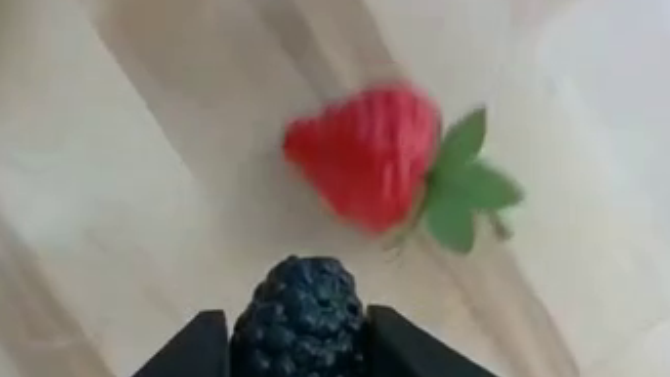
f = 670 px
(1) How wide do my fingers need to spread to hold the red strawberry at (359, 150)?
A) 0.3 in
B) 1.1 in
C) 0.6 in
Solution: B) 1.1 in
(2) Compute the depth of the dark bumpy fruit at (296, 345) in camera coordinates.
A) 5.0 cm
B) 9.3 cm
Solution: B) 9.3 cm
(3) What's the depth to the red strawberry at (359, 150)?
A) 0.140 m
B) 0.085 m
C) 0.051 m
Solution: A) 0.140 m
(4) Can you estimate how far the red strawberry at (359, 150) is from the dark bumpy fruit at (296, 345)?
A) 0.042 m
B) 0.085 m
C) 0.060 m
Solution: C) 0.060 m
